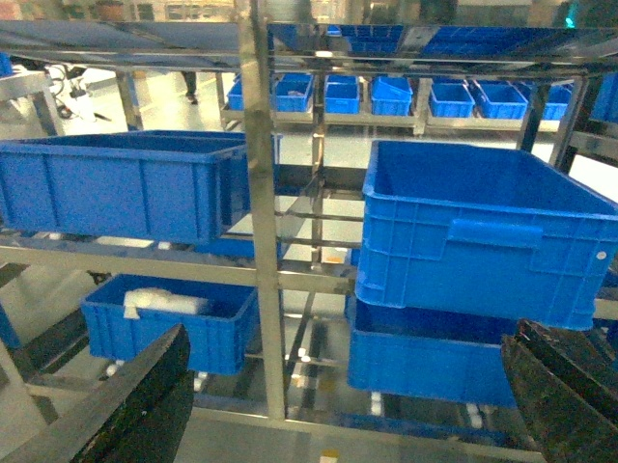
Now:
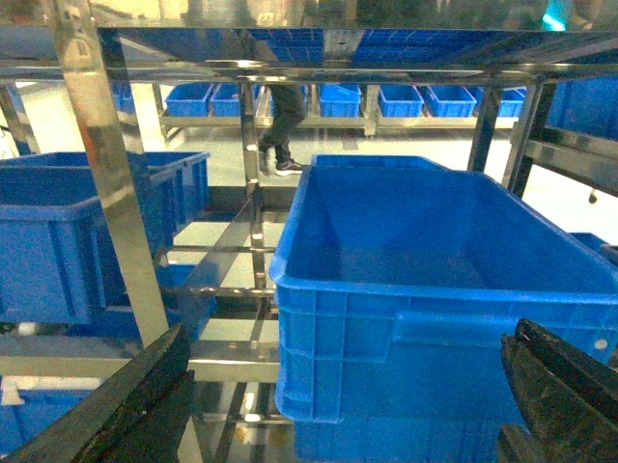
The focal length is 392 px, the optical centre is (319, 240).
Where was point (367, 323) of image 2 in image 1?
[430, 228]
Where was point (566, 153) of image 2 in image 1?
[609, 142]
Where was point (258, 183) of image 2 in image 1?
[321, 164]
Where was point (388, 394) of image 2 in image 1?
[440, 288]
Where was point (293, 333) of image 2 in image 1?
[376, 234]
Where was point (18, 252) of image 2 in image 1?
[167, 186]
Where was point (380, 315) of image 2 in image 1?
[440, 222]
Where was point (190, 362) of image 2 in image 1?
[286, 273]
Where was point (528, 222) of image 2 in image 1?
[558, 182]
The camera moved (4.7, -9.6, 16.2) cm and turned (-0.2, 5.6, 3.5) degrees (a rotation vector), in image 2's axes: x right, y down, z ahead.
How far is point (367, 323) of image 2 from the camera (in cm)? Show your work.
In image 1: (430, 228)
Lens distortion: small
Without the rotation = (430, 228) rotated by (0.2, -5.6, -3.5) degrees = (389, 221)
Disparity in y = 221 - 323 = -102 px
Pixels from centre = 221 - 240 = -19 px
Depth = (focal length * move down - pixels from centre * move ahead) / disparity = (392 * (-9.6) - (-19) * 16.2) / (-102) = (-3763.2 - (-307.8)) / (-102) = -3455.4 / (-102) = 33.9 cm
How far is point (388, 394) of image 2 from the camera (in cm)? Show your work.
In image 1: (440, 288)
Lens distortion: small
Without the rotation = (440, 288) rotated by (0.2, -5.6, -3.5) degrees = (402, 279)
Disparity in y = 279 - 394 = -115 px
Pixels from centre = 279 - 240 = 39 px
Depth = (focal length * move down - pixels from centre * move ahead) / disparity = (392 * (-9.6) - 39 * 16.2) / (-115) = (-3763.2 - 631.8) / (-115) = -4395 / (-115) = 38.2 cm
